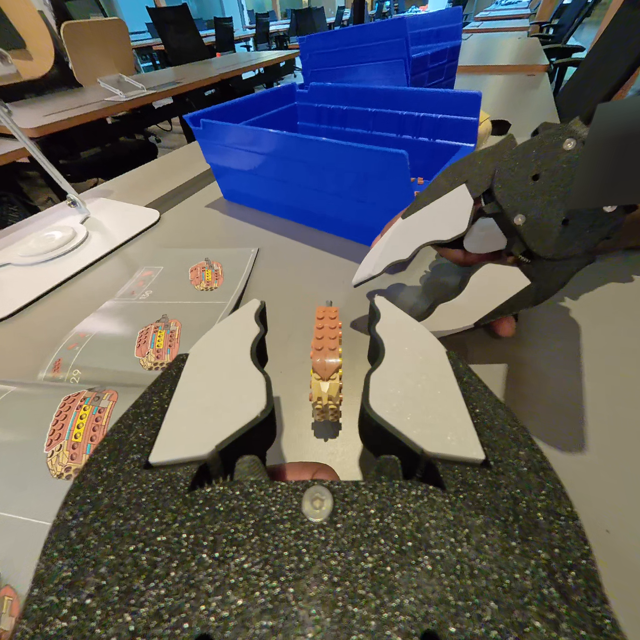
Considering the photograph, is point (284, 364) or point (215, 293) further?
point (215, 293)

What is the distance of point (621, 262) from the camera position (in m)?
0.258

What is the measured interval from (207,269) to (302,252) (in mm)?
104

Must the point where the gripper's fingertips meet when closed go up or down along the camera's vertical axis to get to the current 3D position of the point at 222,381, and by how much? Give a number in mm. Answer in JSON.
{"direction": "down", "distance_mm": 28}

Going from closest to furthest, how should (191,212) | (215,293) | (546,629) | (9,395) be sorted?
1. (546,629)
2. (9,395)
3. (215,293)
4. (191,212)

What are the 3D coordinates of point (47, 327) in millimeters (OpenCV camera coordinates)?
(-251, 7, 247)

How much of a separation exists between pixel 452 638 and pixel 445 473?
0.026 metres

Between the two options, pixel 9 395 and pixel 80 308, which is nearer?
pixel 9 395

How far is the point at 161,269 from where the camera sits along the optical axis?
0.290m

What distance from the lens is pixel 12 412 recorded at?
0.151 m

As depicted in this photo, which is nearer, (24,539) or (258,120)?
(24,539)

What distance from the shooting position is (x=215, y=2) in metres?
4.897

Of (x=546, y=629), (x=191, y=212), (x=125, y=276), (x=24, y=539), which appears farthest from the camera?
(x=191, y=212)

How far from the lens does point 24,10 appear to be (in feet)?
0.969

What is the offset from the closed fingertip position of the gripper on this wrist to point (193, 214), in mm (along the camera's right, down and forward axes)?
(-175, -137, 229)

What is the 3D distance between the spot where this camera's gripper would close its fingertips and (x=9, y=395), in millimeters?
191

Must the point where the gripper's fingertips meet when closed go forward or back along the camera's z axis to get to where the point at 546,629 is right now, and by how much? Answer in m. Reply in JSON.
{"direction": "back", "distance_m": 0.107}

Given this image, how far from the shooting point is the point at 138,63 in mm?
4851

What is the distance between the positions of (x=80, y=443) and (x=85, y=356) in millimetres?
87

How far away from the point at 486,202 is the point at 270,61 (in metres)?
2.865

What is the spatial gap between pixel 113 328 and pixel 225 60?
313.0cm

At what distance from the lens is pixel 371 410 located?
72mm

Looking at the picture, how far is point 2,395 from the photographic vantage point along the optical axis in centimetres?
15.9

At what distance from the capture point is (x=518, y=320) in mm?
220

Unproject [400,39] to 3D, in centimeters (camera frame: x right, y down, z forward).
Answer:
(14.4, -49.7, 47.7)

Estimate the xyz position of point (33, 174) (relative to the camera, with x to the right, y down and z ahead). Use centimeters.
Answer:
(-158.9, -80.6, 148.7)

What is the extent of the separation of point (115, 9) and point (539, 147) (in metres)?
8.293
